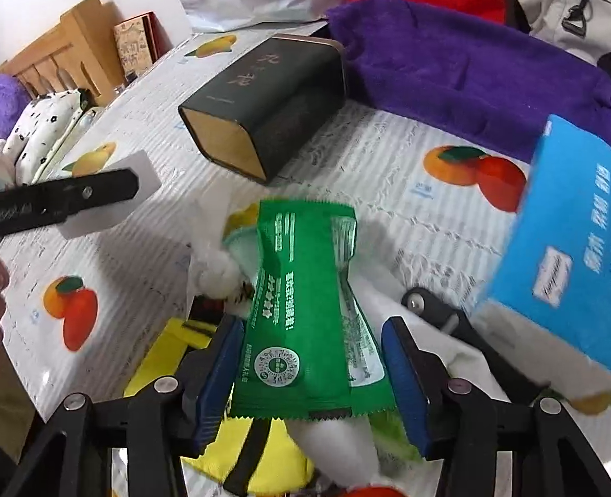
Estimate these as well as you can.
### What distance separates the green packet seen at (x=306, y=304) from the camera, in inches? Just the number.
4.9

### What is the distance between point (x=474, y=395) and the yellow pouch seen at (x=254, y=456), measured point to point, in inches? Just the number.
4.2

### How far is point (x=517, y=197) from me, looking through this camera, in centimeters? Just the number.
19.7

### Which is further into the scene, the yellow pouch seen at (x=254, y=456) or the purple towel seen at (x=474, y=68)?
purple towel

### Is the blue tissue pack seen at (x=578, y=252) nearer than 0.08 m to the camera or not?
No.

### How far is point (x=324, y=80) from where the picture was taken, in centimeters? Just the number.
22.5

